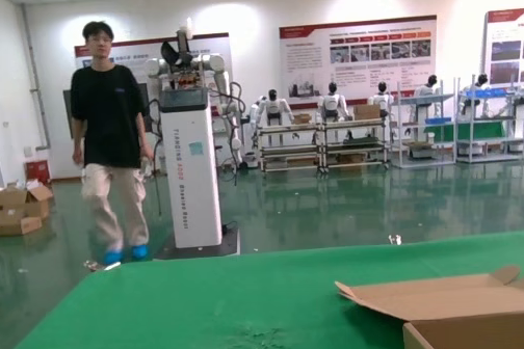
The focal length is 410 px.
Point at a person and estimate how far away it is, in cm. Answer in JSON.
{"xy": [109, 134], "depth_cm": 276.7}
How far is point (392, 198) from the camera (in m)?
4.221
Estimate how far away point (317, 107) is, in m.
6.479
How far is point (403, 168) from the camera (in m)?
5.464
